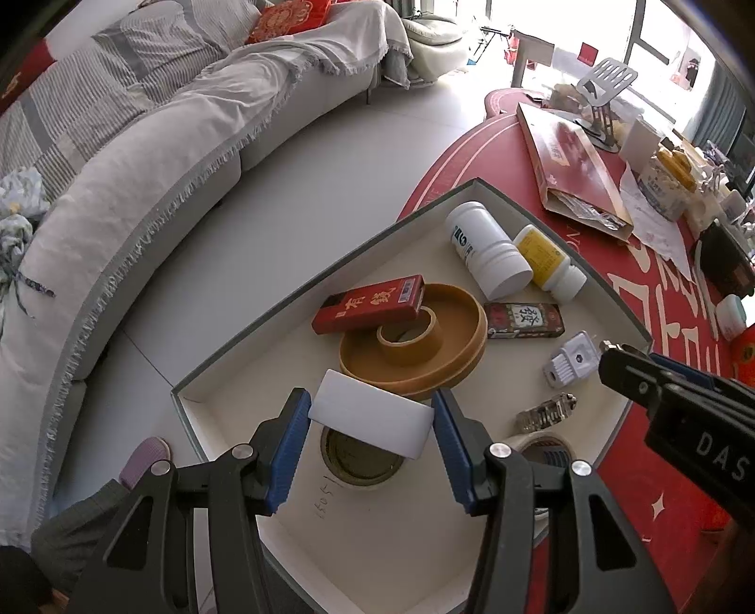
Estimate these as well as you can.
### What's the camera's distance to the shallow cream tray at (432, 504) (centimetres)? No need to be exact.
The camera is 14cm from the shallow cream tray at (432, 504).

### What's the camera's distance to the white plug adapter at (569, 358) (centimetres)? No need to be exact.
The camera is 16cm from the white plug adapter at (569, 358).

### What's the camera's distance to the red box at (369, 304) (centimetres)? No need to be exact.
The camera is 17cm from the red box at (369, 304).

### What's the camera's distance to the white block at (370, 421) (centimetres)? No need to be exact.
The camera is 11cm from the white block at (370, 421).

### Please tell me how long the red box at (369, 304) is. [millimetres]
Probably 70mm.

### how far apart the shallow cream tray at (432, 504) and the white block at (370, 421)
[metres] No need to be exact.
Around 0.09m, point to point.

